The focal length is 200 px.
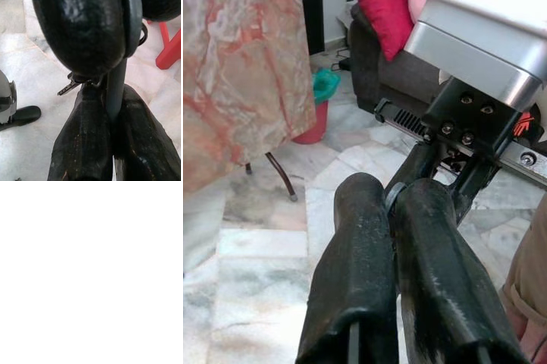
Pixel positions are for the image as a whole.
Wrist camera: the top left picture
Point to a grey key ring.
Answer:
(132, 14)

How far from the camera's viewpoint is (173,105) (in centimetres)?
91.5

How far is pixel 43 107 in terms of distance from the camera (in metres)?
0.840

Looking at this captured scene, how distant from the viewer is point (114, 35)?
0.072m

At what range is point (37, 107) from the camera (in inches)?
32.09

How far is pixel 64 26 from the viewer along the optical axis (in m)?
0.069

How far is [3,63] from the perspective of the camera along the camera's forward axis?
2.950 feet

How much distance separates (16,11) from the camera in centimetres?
101.8

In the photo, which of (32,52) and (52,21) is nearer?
(52,21)

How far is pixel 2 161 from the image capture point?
0.756 metres

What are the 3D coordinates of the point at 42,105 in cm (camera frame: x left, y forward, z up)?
(19.5, 84.3, -5.9)

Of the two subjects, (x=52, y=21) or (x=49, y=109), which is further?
(x=49, y=109)

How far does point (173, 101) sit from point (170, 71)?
157 mm

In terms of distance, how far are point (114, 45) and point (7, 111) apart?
0.521m

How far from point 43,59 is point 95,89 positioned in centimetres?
88.3

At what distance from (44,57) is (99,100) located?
35.30 inches

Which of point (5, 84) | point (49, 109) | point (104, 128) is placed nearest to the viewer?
point (104, 128)

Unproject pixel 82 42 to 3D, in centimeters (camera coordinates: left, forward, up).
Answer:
(0.3, 7.0, 1.7)
